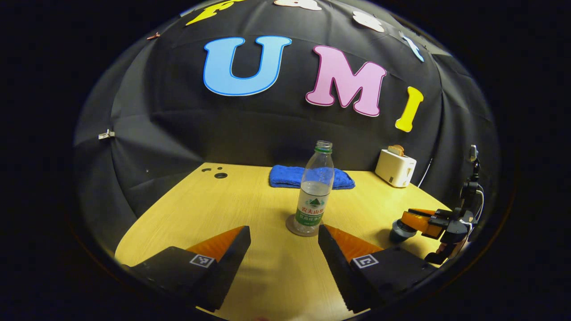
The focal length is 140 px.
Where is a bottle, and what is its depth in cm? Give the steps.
Location: (318, 176)
Edges: (300, 185), (330, 191)
Apparent size = sqrt((330 - 300)^2 + (191 - 185)^2) = 31 px
True size: about 5.7 cm
Distance from the camera = focal length * true size / apparent size = 140 * 5.7 / 31 = 25.7 cm
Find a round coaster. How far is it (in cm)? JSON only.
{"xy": [314, 233], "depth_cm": 29.0}
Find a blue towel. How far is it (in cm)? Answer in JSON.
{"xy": [286, 175], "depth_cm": 53.4}
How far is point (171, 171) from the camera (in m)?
0.549
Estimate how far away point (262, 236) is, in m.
0.270
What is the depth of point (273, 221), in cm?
32.5
